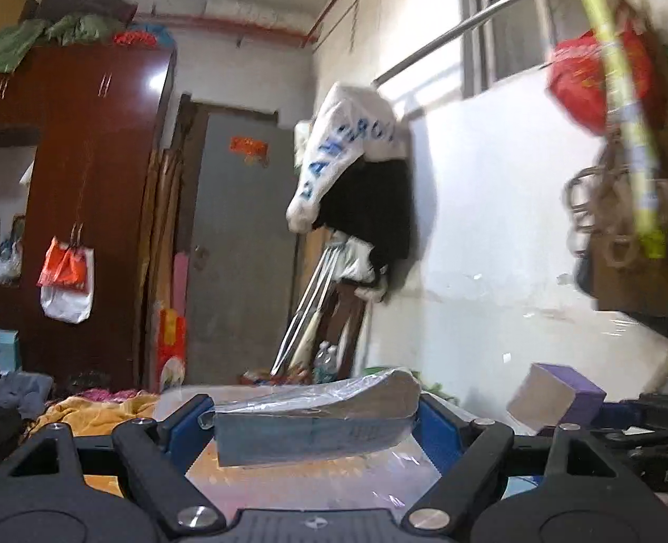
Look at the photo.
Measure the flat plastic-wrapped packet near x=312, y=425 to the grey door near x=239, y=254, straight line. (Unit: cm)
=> ~266 cm
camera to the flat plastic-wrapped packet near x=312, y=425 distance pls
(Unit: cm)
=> ~13 cm
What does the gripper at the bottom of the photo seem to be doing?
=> It seems to be holding up a packet wrapped in clear plastic, perhaps to pick it up or move it.
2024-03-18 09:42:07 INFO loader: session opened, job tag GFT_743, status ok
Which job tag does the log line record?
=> GFT_743
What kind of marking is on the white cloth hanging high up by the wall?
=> It has large blue lettering on it.
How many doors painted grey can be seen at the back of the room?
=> There is one grey door.
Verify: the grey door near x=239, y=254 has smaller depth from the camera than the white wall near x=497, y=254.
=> no
